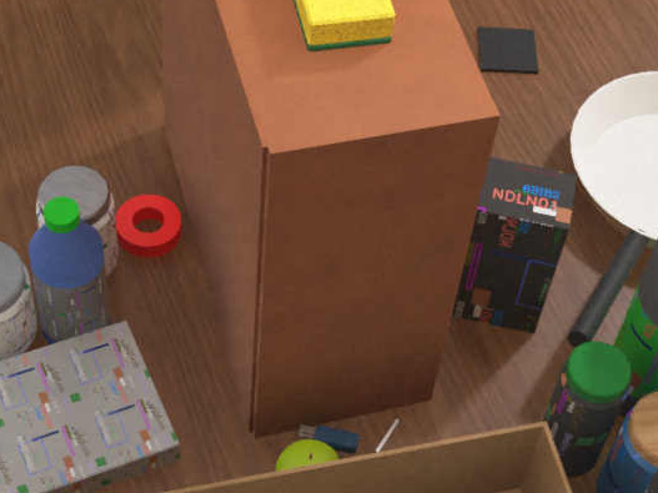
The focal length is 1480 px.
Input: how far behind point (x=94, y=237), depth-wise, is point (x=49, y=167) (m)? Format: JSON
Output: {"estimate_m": 0.22}
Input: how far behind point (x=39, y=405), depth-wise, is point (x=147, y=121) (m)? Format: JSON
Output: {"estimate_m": 0.24}
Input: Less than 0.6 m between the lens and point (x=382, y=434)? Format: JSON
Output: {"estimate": false}
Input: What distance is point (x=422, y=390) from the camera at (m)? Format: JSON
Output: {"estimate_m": 1.39}
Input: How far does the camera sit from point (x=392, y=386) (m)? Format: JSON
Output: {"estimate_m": 1.36}
